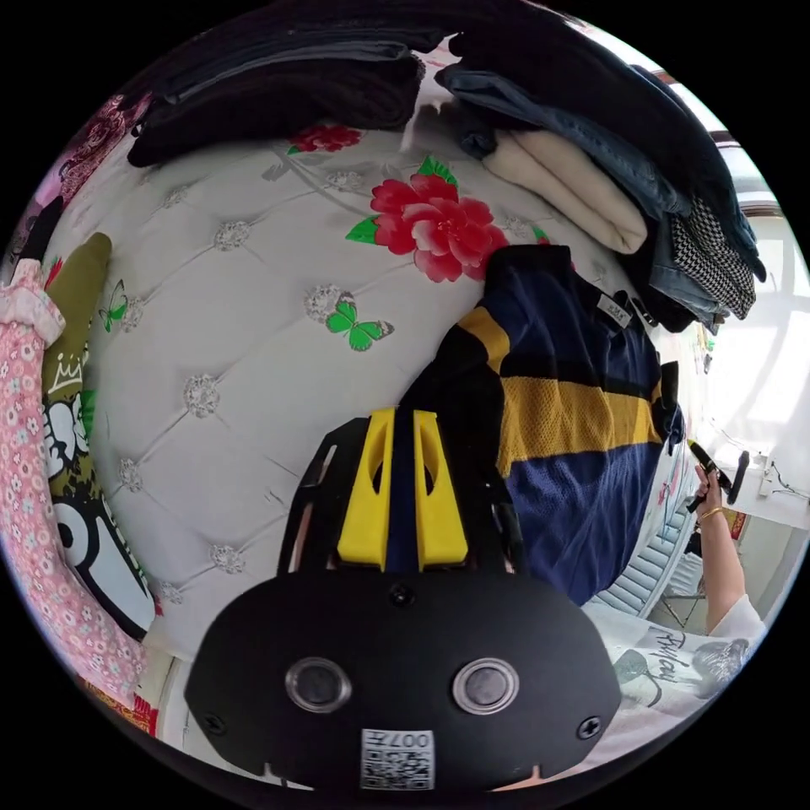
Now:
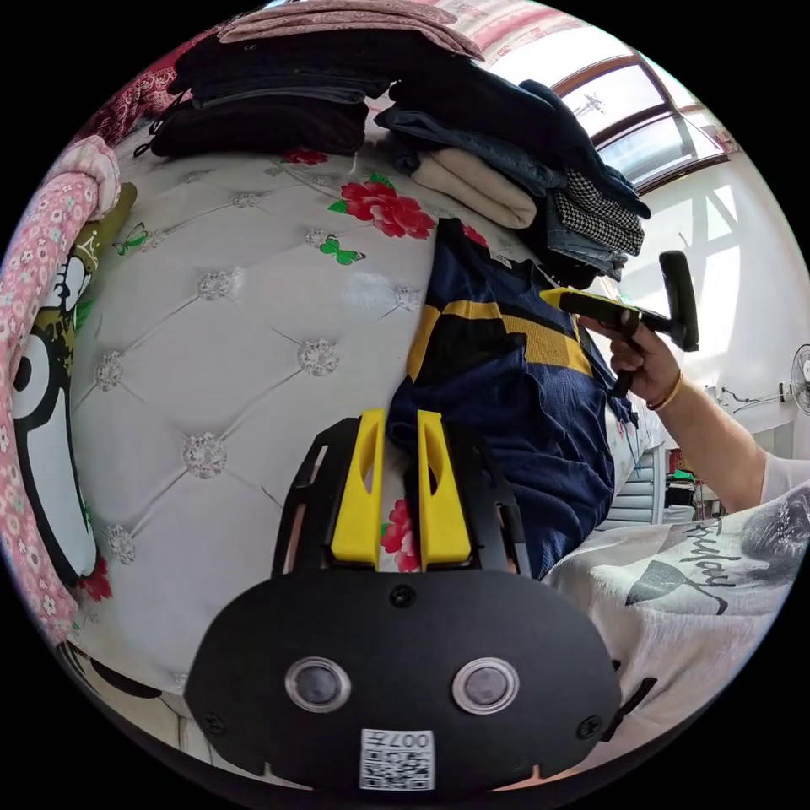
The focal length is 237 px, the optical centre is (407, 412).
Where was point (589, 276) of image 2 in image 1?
[685, 320]
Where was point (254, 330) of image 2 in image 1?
[251, 458]
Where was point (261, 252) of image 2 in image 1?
[249, 338]
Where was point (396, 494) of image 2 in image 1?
hidden
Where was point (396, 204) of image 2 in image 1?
[457, 215]
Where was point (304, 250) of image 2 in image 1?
[304, 328]
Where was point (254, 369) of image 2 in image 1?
[257, 501]
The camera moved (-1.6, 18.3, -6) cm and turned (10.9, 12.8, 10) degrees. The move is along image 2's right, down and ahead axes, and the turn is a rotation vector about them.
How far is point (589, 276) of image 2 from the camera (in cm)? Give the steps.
Same point in image 1: (685, 320)
Lens distortion: too large to triangulate
Estimated depth: about 58.7 cm
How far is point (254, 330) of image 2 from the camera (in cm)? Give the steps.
Same point in image 1: (251, 458)
Lens distortion: too large to triangulate
Estimated depth: about 20.0 cm
